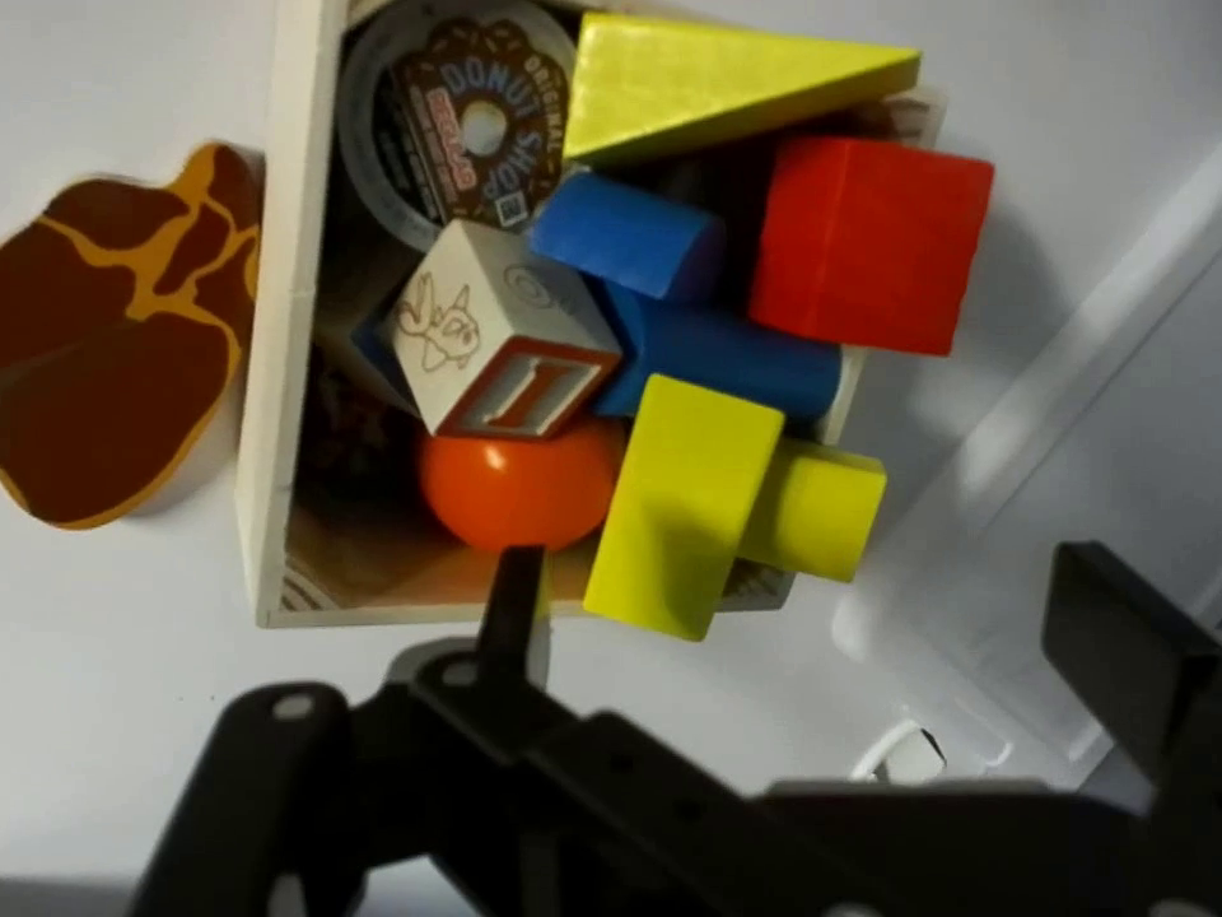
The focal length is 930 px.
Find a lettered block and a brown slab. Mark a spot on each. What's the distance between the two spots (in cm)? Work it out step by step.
Lettered block: at (507, 334), depth ≈ 16.3 cm
Brown slab: at (80, 350), depth ≈ 19.7 cm
Difference across the image ≈ 9.4 cm
Depth difference = 19.7 − 16.3 = 3.4 cm
Straight-line distance = √(difference across the image² + depth difference²) = √(9.4² + 3.4²) = 10.0 cm
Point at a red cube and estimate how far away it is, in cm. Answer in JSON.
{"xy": [876, 242], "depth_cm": 18.2}
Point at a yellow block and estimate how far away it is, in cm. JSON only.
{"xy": [685, 510], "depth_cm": 19.8}
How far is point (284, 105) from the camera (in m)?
0.179
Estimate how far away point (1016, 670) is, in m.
0.394
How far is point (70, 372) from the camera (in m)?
0.197
